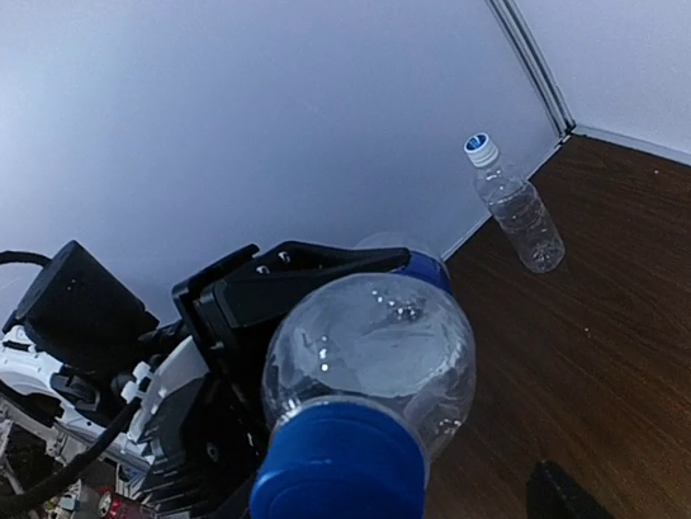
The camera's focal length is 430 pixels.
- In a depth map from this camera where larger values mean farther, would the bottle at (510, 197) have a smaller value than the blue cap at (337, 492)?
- No.
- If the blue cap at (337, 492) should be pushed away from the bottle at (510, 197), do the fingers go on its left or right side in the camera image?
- Right.
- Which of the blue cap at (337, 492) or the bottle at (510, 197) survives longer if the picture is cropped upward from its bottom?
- The bottle.
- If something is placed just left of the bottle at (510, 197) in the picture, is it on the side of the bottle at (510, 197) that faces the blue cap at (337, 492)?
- Yes.
